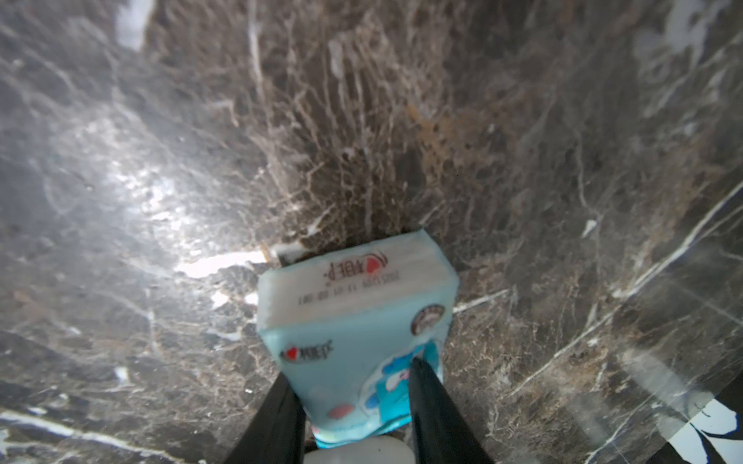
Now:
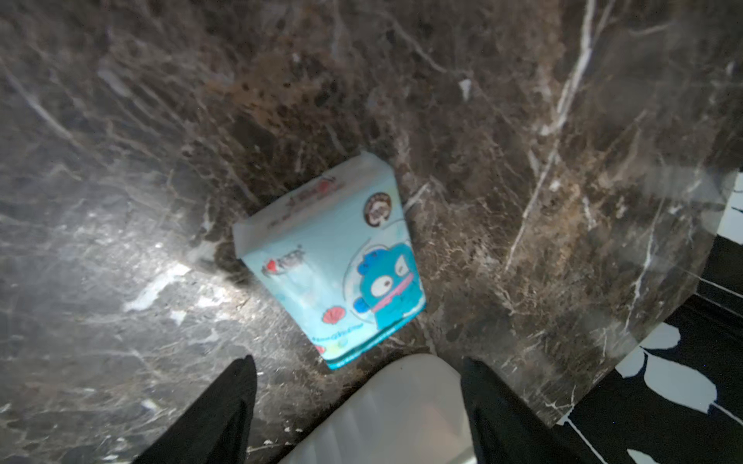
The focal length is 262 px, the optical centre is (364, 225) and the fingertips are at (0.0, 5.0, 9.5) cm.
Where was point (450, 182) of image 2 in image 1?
[524, 298]
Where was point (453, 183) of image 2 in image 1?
[526, 300]
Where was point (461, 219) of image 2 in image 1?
[510, 333]
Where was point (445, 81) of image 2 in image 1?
[579, 213]
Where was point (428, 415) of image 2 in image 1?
out of view
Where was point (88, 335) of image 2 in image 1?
[119, 275]
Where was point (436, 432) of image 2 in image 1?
out of view
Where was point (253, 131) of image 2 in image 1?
[413, 168]
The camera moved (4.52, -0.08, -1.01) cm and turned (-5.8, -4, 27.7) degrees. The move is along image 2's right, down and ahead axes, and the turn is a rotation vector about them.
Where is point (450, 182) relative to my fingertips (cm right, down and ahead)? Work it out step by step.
Match in image 1: (524, 298)
Lens distortion: small
With the camera's turn undone = (524, 298) rotated by (5.8, 4, -27.7) degrees = (559, 184)
Disparity in x = 559 - 450 = 109 px
Pixels from centre = 559 - 364 = 195 px
Depth = (focal length × move right - pixels from centre × move ahead) / disparity = (262 × 4.52 - 195 × (-1.01)) / 109 = (1184.24 - (-196.95)) / 109 = 1381.19 / 109 = 12.7 cm
Right of the camera ≈ 4.2 cm
Down from the camera ≈ -1.9 cm
Offset = (right, down, depth) - fingertips = (4.2, -1.9, 12.7) - (0.0, 5.0, 9.5) = (4.2, -6.9, 3.2) cm
Between the fingers? no
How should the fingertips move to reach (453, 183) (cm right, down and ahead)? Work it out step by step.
Match in image 1: (526, 300)
Lens distortion: small
With the camera's turn undone = (526, 300) rotated by (5.8, 4, -27.7) degrees = (561, 185)
Disparity in x = 561 - 453 = 108 px
Pixels from centre = 561 - 364 = 197 px
Depth = (focal length × move right - pixels from centre × move ahead) / disparity = (262 × 4.52 - 197 × (-1.01)) / 108 = (1184.24 - (-198.97)) / 108 = 1383.21 / 108 = 12.8 cm
Right of the camera ≈ 4.4 cm
Down from the camera ≈ -1.9 cm
Offset = (right, down, depth) - fingertips = (4.4, -1.9, 12.8) - (0.0, 5.0, 9.5) = (4.4, -6.9, 3.3) cm
Between the fingers? no
